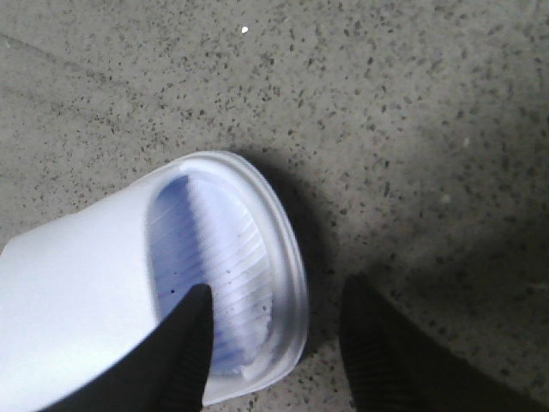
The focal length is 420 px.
### Judging from the image, how far is pixel <227, 374> from pixel <286, 309>, in inches?
Approximately 1.3 in

### What depth would a depth sensor at the camera report for pixel <227, 374>, in inches?
Approximately 5.5 in

### Pixel <317, 186> is how far from the camera, in inches?
Approximately 6.2 in

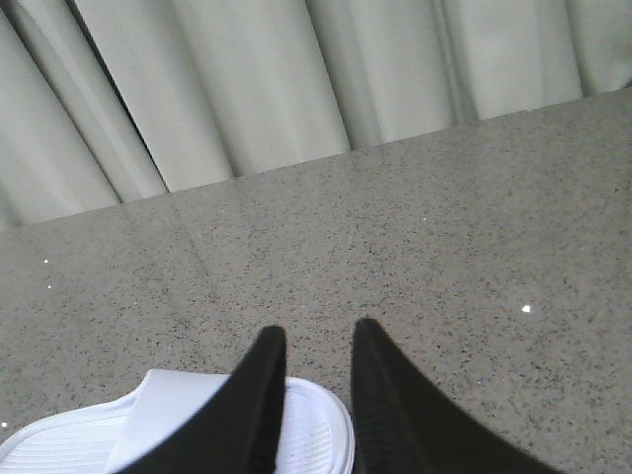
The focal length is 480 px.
### Judging from the image, how far is pixel <607, 271> from pixel <606, 297>, in inches?
Approximately 1.1 in

### What depth would a depth sensor at the camera report for pixel <607, 271>, in inches?
Approximately 13.7 in

### Pixel <129, 144> is how far from the camera, in inches?
Approximately 25.8 in

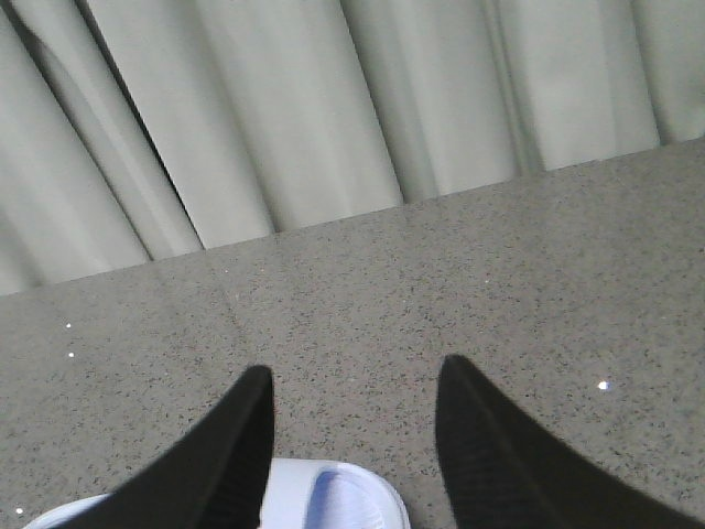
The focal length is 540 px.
### Judging from the image, how far is pixel <605, 410> from pixel <470, 260>, in inches?
Approximately 8.1 in

### What depth would a depth sensor at the camera report for pixel <470, 260>, in inches?
Approximately 19.9 in

### Pixel <420, 28> is how far from the camera, in inches?
Approximately 22.4 in

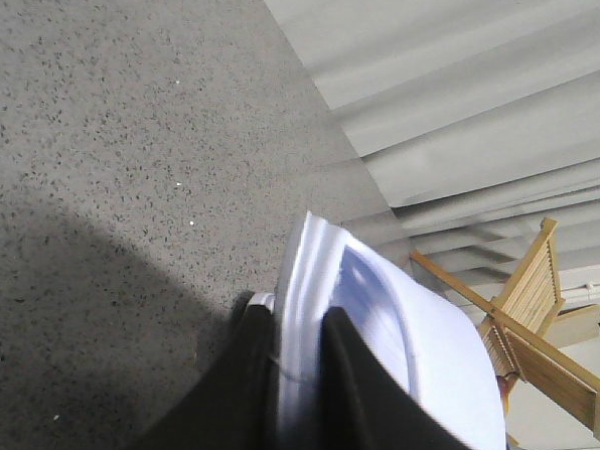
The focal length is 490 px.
### Judging from the image, how far is pixel <563, 139> from pixel <489, 47>, in inches?
Approximately 10.5 in

### What depth would a depth sensor at the camera report for pixel <136, 139>, in inches?
Approximately 12.1 in

### Pixel <489, 47> is how far from the camera, in inches?
Approximately 25.9 in

